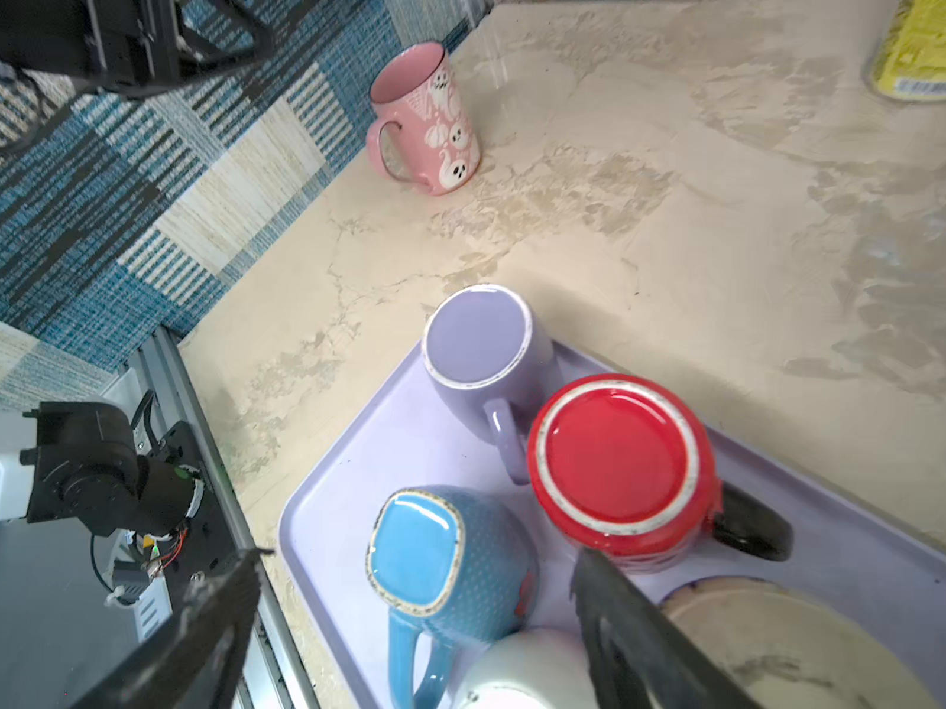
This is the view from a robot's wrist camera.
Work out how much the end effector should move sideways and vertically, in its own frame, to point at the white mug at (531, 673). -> Right: 1.9 in, down: 3.7 in.
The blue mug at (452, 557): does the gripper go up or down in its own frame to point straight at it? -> Down.
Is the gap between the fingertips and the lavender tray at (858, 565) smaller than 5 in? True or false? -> False.
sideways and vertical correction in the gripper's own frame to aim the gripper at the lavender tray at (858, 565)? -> Right: 8.7 in, down: 3.6 in.
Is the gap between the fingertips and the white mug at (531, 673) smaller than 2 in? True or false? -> False.
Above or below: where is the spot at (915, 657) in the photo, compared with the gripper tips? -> Below.
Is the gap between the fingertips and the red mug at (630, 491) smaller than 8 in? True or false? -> True.
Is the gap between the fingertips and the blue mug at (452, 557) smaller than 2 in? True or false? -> False.
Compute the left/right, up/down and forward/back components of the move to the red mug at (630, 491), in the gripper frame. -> Right: 3.9 in, down: 1.9 in, forward: 2.8 in.
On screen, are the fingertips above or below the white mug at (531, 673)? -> Above.
